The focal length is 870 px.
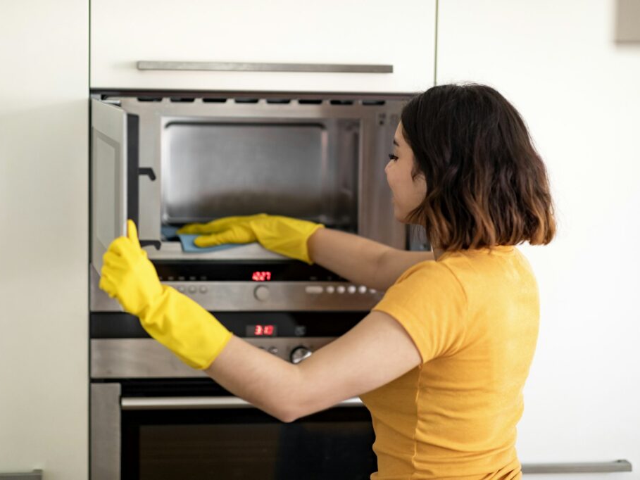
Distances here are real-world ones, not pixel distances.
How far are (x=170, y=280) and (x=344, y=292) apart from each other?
311mm

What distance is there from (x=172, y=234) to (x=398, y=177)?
542 mm

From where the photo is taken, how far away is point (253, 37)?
1490mm

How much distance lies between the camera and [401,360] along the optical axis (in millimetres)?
1044

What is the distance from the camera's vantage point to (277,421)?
1552 millimetres

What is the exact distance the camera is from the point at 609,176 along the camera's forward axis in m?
1.61

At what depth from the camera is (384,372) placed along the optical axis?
1043 mm

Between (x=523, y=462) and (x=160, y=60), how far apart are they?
99 cm

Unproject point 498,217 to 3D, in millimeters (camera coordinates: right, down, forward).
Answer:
(233, -29, 1131)

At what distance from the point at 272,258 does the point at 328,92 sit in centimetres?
31

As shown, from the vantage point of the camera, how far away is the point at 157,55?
1.47m

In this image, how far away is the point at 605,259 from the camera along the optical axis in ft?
5.33

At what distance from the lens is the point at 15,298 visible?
1479mm

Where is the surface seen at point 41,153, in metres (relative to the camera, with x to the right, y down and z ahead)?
(-0.47, -0.15, 1.46)

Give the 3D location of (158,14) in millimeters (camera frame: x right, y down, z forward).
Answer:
(-273, -382, 1465)

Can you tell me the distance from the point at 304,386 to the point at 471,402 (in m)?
0.24

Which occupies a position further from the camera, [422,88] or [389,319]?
[422,88]

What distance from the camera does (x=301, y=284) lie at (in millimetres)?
1555

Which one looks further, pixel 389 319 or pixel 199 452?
pixel 199 452

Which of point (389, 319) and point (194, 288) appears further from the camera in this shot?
point (194, 288)

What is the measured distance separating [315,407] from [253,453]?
0.55m
